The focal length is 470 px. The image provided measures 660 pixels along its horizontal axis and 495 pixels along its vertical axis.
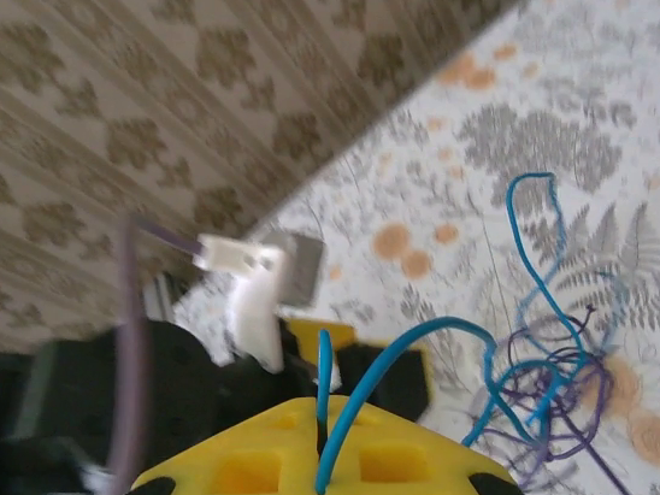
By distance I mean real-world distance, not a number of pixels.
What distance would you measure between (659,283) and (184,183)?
49.0 cm

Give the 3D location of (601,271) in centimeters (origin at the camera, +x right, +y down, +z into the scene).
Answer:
(20.0, 1.8, 35.0)

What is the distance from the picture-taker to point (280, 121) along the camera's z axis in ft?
1.904

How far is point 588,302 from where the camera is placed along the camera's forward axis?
1.132 ft

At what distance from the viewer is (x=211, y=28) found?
18.96 inches

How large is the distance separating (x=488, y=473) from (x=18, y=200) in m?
0.582

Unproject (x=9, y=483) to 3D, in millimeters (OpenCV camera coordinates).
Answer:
(-118, 87, 168)

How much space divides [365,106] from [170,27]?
26.0 centimetres

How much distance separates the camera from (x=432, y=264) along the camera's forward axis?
0.428 metres

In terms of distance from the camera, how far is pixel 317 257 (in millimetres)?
272

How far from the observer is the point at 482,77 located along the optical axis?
0.503 meters

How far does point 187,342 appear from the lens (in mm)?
188

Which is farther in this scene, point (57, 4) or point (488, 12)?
point (488, 12)

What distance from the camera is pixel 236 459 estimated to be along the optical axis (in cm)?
7.1

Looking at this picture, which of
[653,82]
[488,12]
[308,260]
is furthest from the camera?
[488,12]

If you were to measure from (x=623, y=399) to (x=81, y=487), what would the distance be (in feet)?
1.027

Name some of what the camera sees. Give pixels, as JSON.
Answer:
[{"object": "blue cable", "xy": [399, 343]}]

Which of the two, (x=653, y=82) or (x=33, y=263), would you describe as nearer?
(x=653, y=82)
